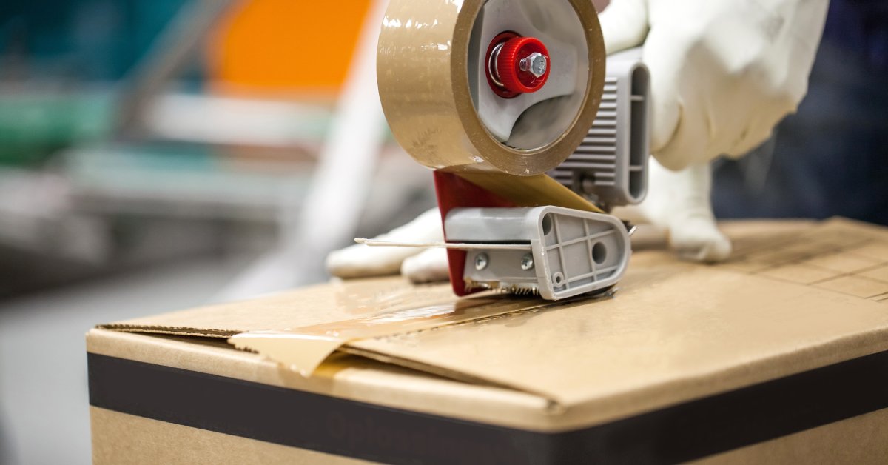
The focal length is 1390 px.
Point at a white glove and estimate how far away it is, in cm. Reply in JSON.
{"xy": [397, 255], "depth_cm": 81.9}
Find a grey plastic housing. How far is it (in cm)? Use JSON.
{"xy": [542, 243], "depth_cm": 65.4}
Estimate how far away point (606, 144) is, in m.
0.734
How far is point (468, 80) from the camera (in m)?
0.639
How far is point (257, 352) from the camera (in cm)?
61.8
